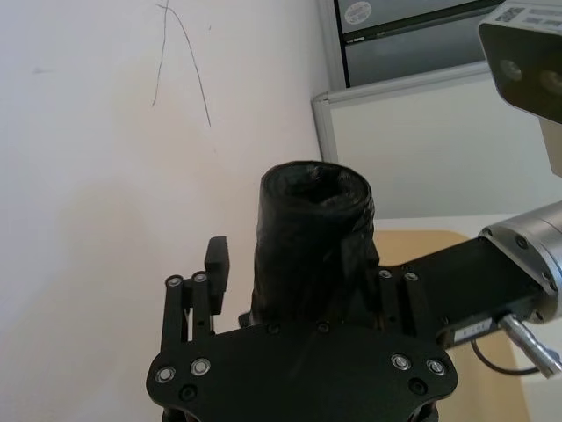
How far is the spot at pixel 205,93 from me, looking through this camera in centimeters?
33.6 cm.
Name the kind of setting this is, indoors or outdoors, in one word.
Indoors
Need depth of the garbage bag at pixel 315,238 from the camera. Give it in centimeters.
12.5 cm.
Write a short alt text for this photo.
A black roll stands between the fingers of a black robotic gripper, near a white wall.
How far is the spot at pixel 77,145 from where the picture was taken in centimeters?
19.9 cm.
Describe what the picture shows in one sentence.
A wrist camera looks past a black gripper at a dark, hollow-centred roll, with a pale wall on the left and part of a robot arm on the right.
